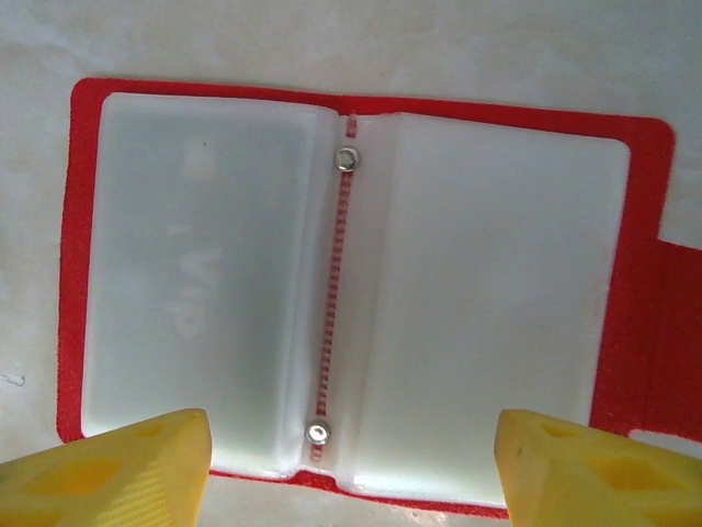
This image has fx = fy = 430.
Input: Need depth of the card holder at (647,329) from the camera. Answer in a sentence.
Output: The camera is separated from the card holder at (647,329) by 10.5 cm.
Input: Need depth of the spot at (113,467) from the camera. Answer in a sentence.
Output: The camera is separated from the spot at (113,467) by 6.9 cm.
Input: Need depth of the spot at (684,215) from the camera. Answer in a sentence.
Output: The camera is separated from the spot at (684,215) by 10.8 cm.
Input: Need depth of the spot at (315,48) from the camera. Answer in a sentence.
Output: The camera is separated from the spot at (315,48) by 11.5 cm.
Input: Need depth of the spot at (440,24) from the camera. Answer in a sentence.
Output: The camera is separated from the spot at (440,24) by 11.2 cm.
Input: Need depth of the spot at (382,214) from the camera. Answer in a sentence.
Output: The camera is separated from the spot at (382,214) by 10.6 cm.
